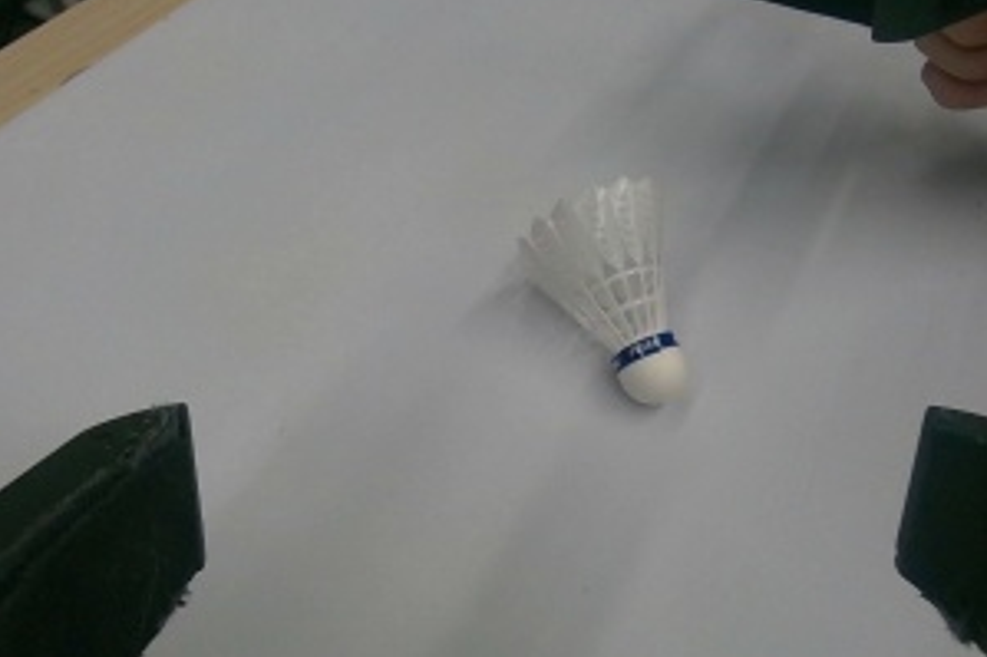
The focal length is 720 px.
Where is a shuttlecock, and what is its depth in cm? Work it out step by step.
Position in the image: (618, 302)
Edge pixels: (583, 194), (621, 392)
Apparent size = sqrt((621 - 583)^2 + (392 - 194)^2) = 202 px
True size: about 7.5 cm
Depth = focal length * true size / apparent size = 720 * 7.5 / 202 = 26.7 cm
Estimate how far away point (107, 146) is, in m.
0.377
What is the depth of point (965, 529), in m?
0.079
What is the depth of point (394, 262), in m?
0.326
